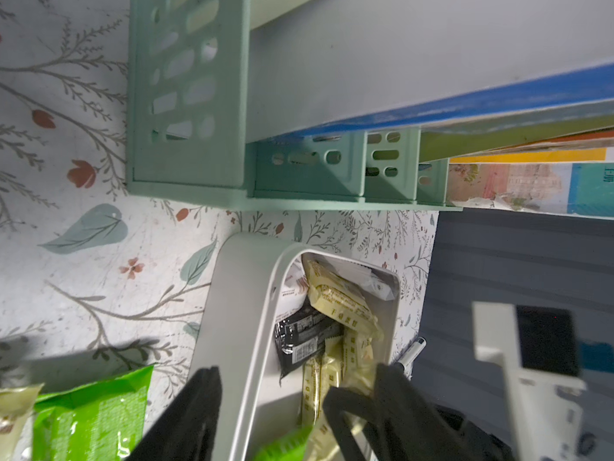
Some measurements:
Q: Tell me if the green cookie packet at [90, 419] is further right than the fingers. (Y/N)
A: N
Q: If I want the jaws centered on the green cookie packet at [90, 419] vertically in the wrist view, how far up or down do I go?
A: 4.9 centimeters down
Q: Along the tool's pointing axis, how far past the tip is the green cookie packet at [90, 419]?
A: ~1.7 centimeters
